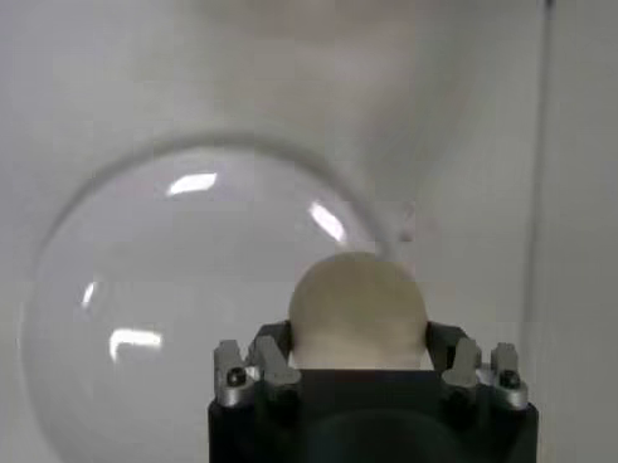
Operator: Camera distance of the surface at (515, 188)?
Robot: approximately 462 millimeters
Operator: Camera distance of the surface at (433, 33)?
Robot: approximately 448 millimeters
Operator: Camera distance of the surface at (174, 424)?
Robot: approximately 387 millimeters
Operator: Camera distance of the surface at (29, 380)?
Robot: approximately 369 millimeters
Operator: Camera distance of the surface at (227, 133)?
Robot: approximately 407 millimeters
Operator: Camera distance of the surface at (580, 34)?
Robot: approximately 425 millimeters
